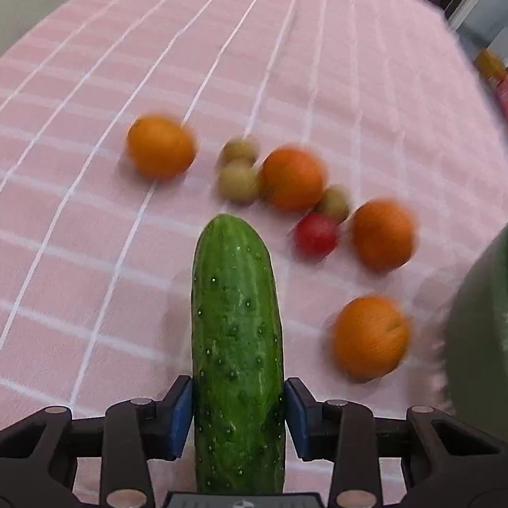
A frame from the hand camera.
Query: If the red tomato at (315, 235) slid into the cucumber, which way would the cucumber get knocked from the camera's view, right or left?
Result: Left.
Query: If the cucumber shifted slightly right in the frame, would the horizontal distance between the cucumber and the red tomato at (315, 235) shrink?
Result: Yes.
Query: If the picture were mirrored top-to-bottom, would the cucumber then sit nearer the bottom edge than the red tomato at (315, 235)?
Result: No.
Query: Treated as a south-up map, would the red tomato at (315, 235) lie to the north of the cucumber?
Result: No.
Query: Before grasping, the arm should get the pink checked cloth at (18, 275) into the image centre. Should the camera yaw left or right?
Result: Left.
